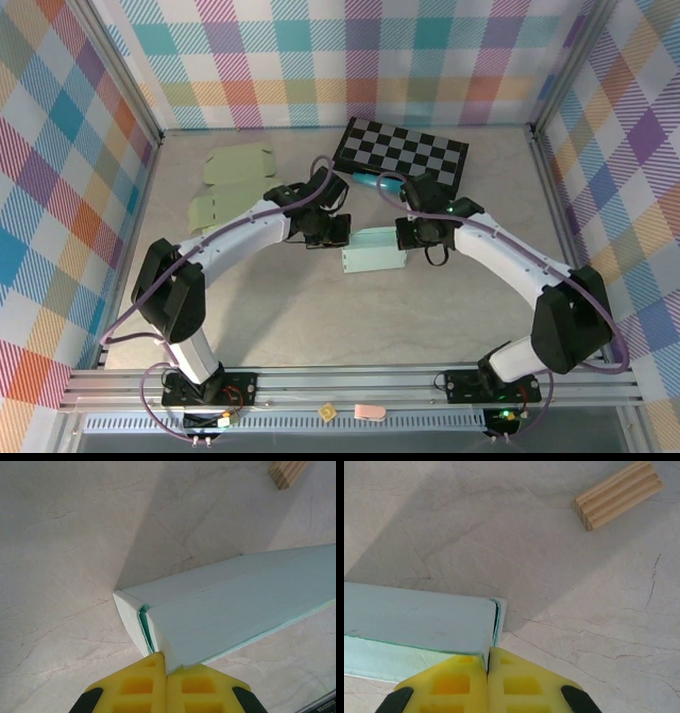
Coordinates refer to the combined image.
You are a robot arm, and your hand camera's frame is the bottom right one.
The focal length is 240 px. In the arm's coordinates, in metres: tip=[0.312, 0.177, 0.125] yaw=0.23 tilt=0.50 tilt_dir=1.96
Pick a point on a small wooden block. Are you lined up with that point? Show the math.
Small wooden block: pixel (618, 493)
Going straight down, the gripper lands at: (497, 617)
Gap right in the image ≈ 0.095 m
Gap up in the image ≈ 0.097 m
Image right, in the arm's axes = (cos(yaw), sin(yaw)) = (cos(0.23), sin(0.23)) = (0.974, 0.228)
Image up, in the arm's axes = (-sin(yaw), cos(yaw)) = (-0.228, 0.974)
Move = gap right × image right + gap up × image up = 0.095 × (0.974, 0.228) + 0.097 × (-0.228, 0.974) = (0.070, 0.116) m
New position = tip + move = (0.312, 0.177) + (0.070, 0.116) = (0.382, 0.293) m
Distance to move = √(0.070² + 0.116²) = 0.135 m
Lined up (within 0.02 m)? 0.135 ≥ 0.02, so no
